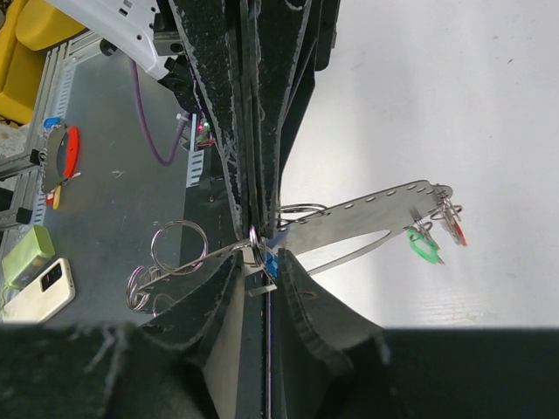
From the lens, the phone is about 616 mm away.
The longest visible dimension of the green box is 112 mm.
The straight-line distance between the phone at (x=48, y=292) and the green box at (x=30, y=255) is 78 mm.
